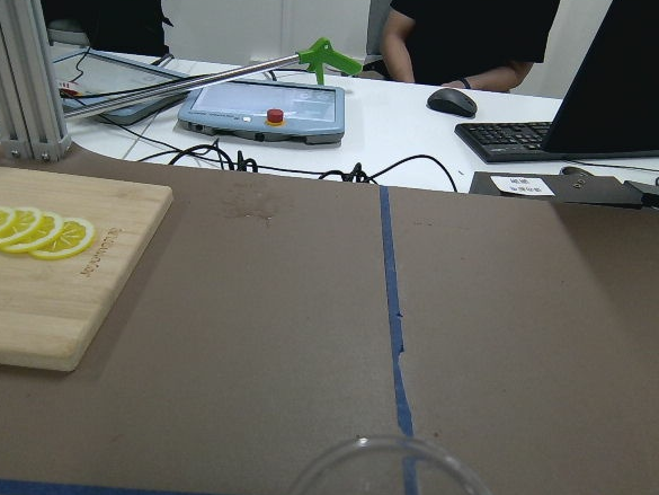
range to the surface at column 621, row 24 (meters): 0.570
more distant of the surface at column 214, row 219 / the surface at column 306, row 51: surface at column 306, row 51
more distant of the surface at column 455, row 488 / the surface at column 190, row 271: surface at column 190, row 271
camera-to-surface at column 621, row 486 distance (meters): 0.342
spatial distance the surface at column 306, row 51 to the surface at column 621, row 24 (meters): 0.627
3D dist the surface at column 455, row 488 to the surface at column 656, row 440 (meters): 0.164
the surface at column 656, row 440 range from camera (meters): 0.373
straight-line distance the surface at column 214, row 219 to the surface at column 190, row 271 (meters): 0.086
